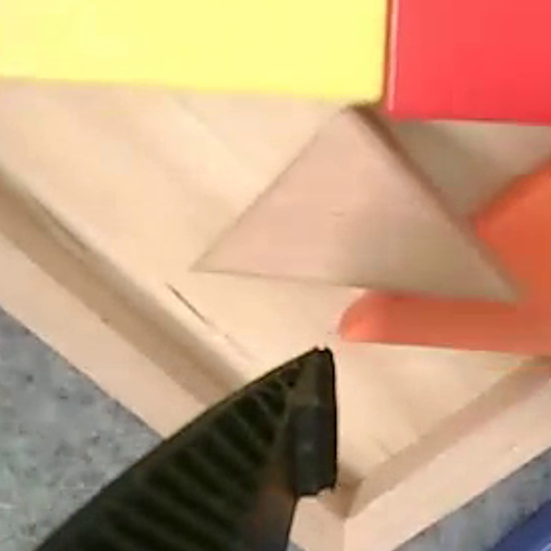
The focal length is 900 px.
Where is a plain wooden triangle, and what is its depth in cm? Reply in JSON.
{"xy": [351, 217], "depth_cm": 12.8}
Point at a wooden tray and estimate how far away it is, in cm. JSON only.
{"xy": [71, 199], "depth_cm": 13.4}
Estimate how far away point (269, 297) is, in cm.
14.1
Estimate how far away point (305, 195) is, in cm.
12.7
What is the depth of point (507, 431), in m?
0.14
